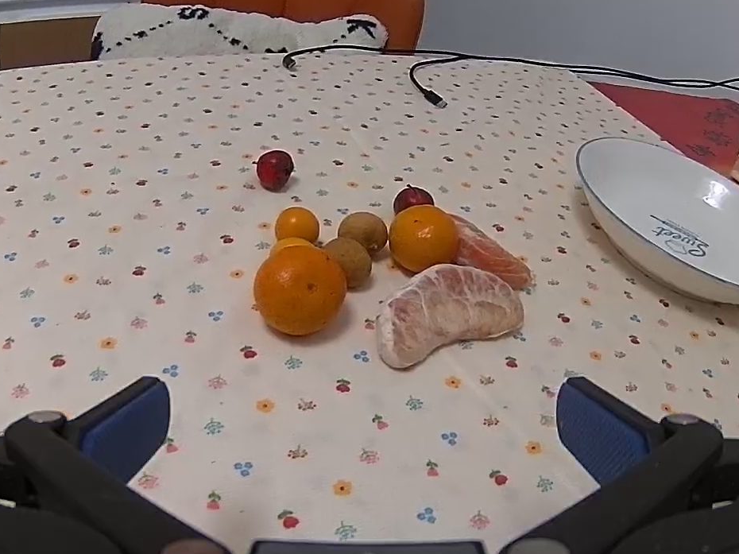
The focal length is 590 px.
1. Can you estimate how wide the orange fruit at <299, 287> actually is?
around 4.3 cm
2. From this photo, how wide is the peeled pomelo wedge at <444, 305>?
around 4.0 cm
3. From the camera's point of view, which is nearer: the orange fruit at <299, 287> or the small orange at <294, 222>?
the orange fruit
